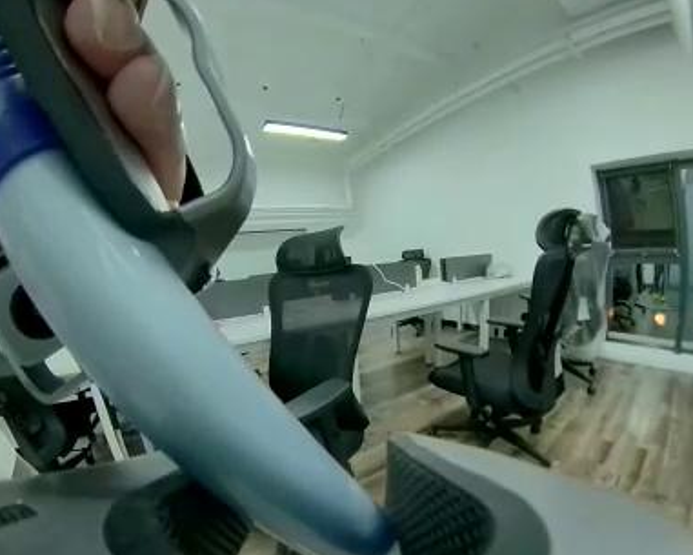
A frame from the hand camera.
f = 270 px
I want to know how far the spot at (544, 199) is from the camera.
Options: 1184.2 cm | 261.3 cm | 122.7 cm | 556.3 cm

261.3 cm

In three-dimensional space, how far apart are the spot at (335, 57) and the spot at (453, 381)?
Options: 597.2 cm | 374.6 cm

374.6 cm

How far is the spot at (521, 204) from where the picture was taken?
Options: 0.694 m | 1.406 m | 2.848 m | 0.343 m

2.848 m

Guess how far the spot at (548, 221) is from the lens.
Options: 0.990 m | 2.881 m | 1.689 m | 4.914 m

0.990 m

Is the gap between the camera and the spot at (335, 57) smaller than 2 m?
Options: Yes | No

No

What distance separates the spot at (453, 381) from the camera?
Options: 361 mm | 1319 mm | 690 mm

1319 mm

